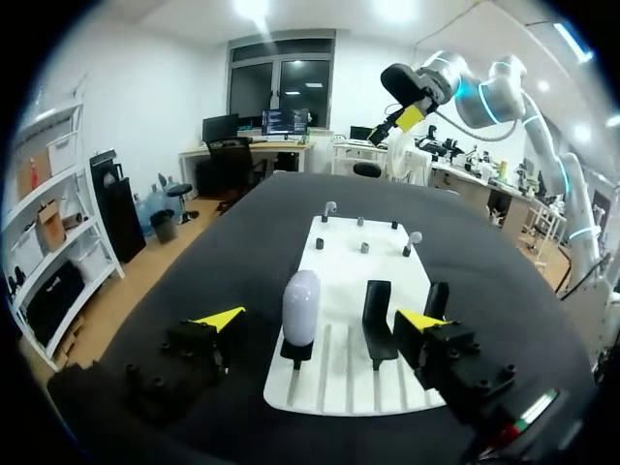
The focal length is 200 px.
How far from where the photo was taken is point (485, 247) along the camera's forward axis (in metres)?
0.305

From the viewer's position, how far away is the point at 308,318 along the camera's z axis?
119 millimetres

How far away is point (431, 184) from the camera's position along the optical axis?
1.702 metres

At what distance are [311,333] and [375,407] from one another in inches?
2.84

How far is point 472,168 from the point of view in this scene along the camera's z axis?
1.911 metres

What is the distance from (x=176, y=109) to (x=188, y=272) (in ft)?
9.058

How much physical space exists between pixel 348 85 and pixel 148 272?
310.0 cm

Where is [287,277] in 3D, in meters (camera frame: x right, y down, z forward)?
(-0.036, 0.046, 0.228)

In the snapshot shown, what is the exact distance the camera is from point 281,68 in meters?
2.232

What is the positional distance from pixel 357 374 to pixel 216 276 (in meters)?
0.187

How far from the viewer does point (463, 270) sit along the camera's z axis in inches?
9.56

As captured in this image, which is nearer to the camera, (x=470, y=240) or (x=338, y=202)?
(x=470, y=240)

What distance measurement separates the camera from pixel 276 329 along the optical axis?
0.541 feet

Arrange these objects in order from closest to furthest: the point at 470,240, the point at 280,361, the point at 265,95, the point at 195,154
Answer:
1. the point at 280,361
2. the point at 470,240
3. the point at 195,154
4. the point at 265,95

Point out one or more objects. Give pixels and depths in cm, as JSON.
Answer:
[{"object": "earbud case", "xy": [301, 306], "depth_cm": 11.6}, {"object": "white board", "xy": [338, 383], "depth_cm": 11.7}]

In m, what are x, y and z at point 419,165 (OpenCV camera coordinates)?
(0.603, -0.430, 1.062)

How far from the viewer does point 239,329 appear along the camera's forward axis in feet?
0.307

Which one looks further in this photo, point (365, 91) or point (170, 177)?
point (365, 91)
